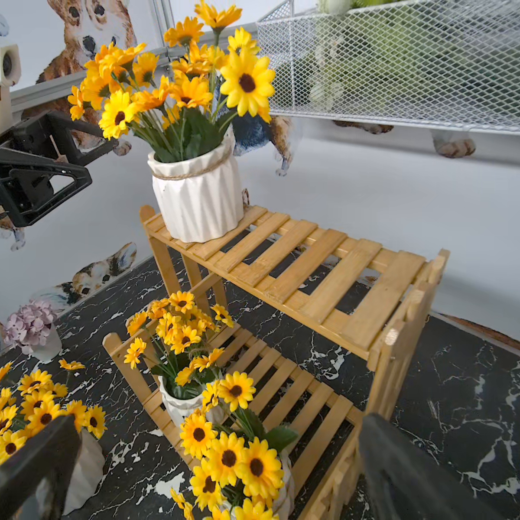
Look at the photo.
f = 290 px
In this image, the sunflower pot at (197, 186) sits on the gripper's left.
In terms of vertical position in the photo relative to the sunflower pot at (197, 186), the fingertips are further down.
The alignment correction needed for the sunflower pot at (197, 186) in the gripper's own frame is 2.2 centimeters left and 2.7 centimeters up.
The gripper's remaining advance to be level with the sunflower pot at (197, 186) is 20.6 centimeters.
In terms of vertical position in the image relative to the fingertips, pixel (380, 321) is further up.
